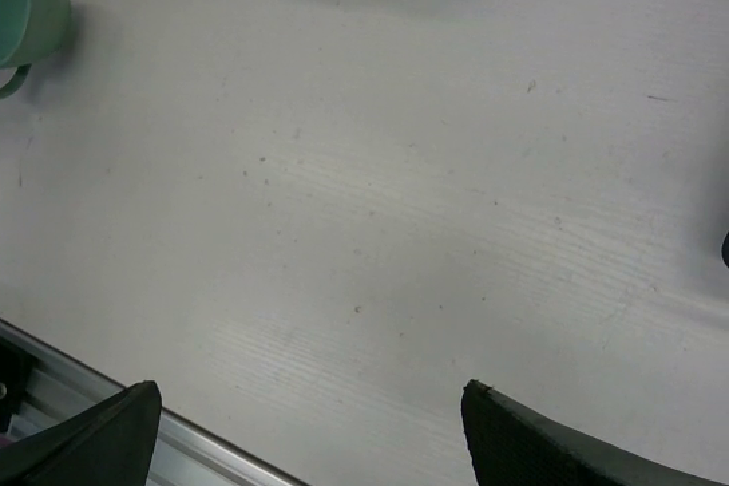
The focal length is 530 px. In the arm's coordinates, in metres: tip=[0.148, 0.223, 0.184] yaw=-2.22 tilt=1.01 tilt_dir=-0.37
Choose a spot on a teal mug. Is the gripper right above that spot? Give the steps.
Teal mug: pixel (23, 20)
Where the gripper would land: (428, 366)
Error right in the image ~ -0.271 m
Error up in the image ~ 0.243 m
Image right, in the arm's axes = (cos(yaw), sin(yaw)) = (cos(-2.22), sin(-2.22)) = (-0.605, -0.797)
Image up, in the arm's axes = (-sin(yaw), cos(yaw)) = (0.797, -0.605)
Move = error right * image right + error up * image up = -0.271 * (-0.605, -0.797) + 0.243 * (0.797, -0.605) = (0.358, 0.069) m
Goal = tip + move = (0.148, 0.223) + (0.358, 0.069) = (0.506, 0.292) m
Distance to move = sqrt(0.358**2 + 0.069**2) = 0.365 m
Lined up (within 0.02 m)? 0.365 >= 0.02, so no
